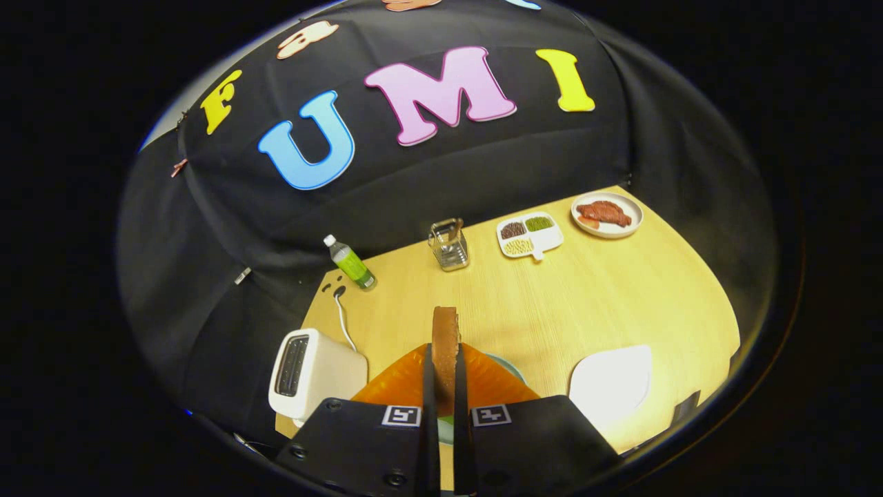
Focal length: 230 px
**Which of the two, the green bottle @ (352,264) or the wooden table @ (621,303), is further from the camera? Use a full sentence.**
Between the green bottle @ (352,264) and the wooden table @ (621,303), the object deeper in the scene is the green bottle.

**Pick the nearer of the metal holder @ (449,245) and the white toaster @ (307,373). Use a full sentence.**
Weighing the metal holder @ (449,245) against the white toaster @ (307,373) for camera distance, the nearer is the white toaster.

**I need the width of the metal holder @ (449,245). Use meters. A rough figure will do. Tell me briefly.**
The estimated width of the metal holder @ (449,245) is 0.09 m.

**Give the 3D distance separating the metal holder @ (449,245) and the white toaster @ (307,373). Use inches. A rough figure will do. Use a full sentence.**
The Euclidean distance from the metal holder @ (449,245) to the white toaster @ (307,373) measures 17 in.

